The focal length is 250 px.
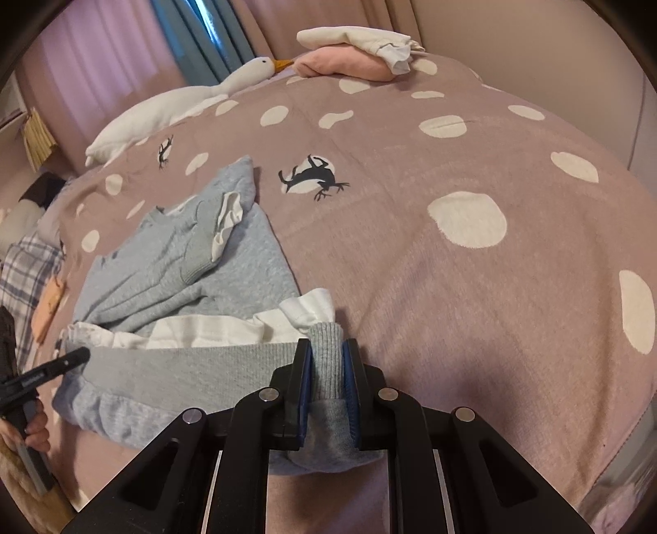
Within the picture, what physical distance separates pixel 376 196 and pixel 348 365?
0.163 m

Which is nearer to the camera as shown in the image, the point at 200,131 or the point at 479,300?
the point at 479,300

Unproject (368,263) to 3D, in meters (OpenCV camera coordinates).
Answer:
(0.027, -0.013, 0.171)

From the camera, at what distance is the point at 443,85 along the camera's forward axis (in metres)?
0.378

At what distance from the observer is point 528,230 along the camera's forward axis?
0.146 metres

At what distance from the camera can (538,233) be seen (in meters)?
0.141

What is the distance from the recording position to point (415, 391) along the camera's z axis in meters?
0.115

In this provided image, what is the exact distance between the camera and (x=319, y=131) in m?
0.350

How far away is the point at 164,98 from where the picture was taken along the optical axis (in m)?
0.550

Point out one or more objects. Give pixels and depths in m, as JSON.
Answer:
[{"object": "white goose plush", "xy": [173, 107], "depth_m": 0.570}]

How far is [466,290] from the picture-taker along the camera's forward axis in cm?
13.9

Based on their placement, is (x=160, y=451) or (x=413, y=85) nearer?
(x=160, y=451)

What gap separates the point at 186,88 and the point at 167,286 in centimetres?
87.9

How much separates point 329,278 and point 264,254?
0.060 m

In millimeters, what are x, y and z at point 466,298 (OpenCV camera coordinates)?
(83, 10, 135)

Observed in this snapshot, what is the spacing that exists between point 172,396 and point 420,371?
6.36 inches

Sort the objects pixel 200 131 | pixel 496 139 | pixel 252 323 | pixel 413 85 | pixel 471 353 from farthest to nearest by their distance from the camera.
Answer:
pixel 200 131 > pixel 413 85 > pixel 496 139 > pixel 252 323 > pixel 471 353

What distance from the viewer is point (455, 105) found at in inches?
11.96
